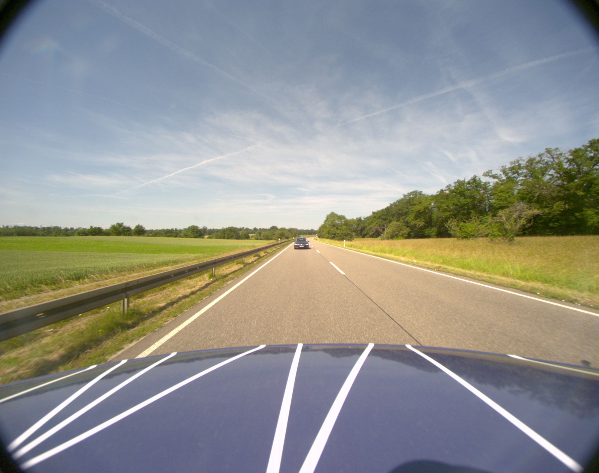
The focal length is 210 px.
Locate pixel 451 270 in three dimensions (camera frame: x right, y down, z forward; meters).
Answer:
(7.13, 1.50, 9.92)

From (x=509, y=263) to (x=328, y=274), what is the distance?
27.1ft

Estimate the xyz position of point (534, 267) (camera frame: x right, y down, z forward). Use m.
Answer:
(8.75, 1.08, 7.87)

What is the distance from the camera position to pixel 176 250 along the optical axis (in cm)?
4750

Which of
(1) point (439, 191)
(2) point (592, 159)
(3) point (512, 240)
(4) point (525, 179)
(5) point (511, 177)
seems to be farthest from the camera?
(1) point (439, 191)

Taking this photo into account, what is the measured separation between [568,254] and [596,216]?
142 ft

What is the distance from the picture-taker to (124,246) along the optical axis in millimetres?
58916

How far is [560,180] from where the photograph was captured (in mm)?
40999

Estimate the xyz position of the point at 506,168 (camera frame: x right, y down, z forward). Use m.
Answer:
(58.76, -19.93, 60.04)

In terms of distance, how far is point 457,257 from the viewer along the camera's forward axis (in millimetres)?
11469

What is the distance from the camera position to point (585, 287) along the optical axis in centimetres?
624

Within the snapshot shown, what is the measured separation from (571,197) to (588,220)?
226 inches

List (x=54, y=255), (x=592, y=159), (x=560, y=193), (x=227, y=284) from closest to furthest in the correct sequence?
(x=227, y=284)
(x=54, y=255)
(x=592, y=159)
(x=560, y=193)

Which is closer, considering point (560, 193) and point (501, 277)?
point (501, 277)

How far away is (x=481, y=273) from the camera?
929 cm

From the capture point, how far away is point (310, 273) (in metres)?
9.46

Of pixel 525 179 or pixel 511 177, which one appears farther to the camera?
pixel 511 177

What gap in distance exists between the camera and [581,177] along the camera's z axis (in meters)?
36.4

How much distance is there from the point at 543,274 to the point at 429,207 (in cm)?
8204

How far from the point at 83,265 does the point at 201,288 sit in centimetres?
1942

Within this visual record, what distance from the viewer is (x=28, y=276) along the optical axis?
41.0ft

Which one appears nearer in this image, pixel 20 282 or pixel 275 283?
pixel 275 283

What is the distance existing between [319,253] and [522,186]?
63447 mm
